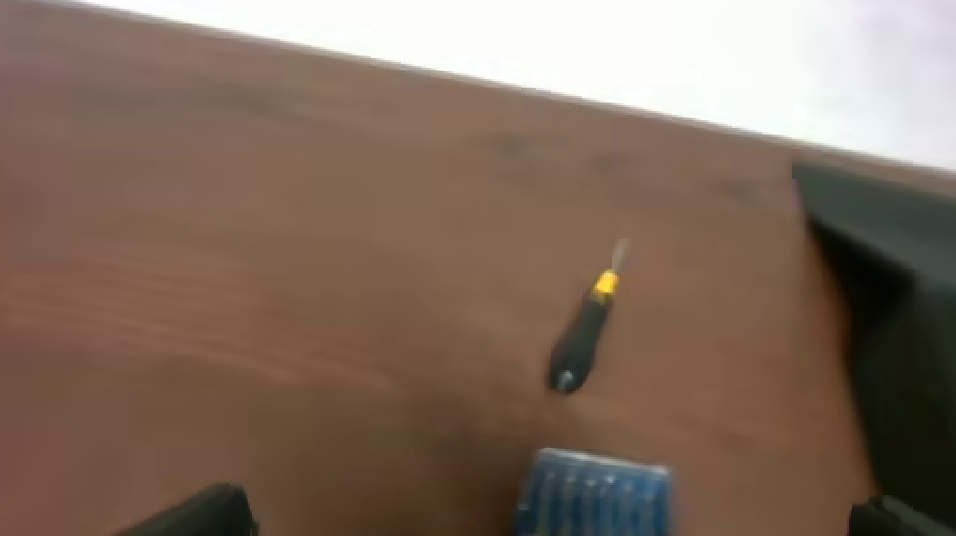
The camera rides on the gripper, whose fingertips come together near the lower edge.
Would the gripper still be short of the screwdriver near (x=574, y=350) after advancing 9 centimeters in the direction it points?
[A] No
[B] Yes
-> B
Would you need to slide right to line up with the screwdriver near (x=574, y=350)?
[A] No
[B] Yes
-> B
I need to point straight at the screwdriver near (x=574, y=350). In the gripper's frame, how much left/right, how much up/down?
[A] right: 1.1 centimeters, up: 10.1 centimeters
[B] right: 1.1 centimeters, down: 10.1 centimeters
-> B
